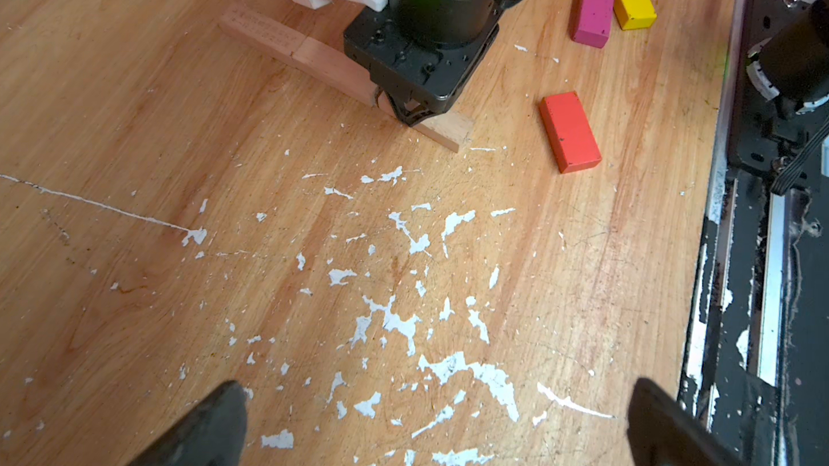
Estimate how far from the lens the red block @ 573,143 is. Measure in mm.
305

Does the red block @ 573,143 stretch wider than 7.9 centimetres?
no

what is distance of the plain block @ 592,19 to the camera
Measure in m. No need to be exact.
0.35

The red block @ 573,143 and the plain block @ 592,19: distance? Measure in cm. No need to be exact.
12

